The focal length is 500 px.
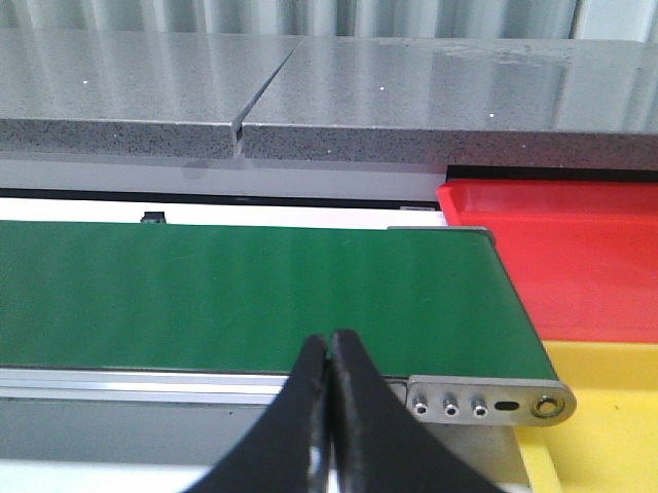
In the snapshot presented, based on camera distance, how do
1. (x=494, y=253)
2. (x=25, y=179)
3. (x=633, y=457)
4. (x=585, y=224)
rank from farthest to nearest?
1. (x=25, y=179)
2. (x=585, y=224)
3. (x=494, y=253)
4. (x=633, y=457)

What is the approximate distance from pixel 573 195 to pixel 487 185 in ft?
0.292

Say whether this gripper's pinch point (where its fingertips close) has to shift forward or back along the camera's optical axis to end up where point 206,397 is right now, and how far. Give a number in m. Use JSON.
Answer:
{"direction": "forward", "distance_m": 0.141}

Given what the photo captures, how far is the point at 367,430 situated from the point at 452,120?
1.622 feet

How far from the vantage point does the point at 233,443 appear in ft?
0.909

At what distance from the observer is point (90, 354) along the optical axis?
0.264 m

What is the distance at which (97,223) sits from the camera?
38.3 centimetres

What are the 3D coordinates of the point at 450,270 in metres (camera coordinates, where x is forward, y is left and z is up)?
(0.332, -0.082, -0.024)

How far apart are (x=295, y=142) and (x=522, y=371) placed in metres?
0.339

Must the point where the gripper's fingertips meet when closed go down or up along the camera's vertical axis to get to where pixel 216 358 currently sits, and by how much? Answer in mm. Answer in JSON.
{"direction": "down", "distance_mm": 32}

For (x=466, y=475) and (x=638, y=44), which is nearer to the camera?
(x=466, y=475)

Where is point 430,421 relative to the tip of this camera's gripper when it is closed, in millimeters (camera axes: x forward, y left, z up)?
(135, -48, -61)

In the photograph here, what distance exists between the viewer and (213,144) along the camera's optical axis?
524 millimetres

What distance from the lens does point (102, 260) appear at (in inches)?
13.43

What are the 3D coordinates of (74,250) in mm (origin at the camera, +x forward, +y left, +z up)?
(351, 173, -11)

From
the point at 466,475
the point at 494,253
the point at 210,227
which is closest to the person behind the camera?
the point at 466,475

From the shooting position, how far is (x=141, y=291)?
31.2cm

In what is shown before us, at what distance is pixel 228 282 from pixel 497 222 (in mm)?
325

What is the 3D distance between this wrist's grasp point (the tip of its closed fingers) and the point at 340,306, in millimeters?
183

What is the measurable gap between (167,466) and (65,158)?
395 millimetres

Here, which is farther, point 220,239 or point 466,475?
point 220,239

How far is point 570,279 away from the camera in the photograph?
17.35 inches

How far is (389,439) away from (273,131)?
0.469 m

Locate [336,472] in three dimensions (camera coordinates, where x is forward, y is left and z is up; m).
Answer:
(0.098, -0.002, -0.046)

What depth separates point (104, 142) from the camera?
0.531 meters

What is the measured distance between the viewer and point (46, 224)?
15.03 inches

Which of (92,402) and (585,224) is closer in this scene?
(92,402)
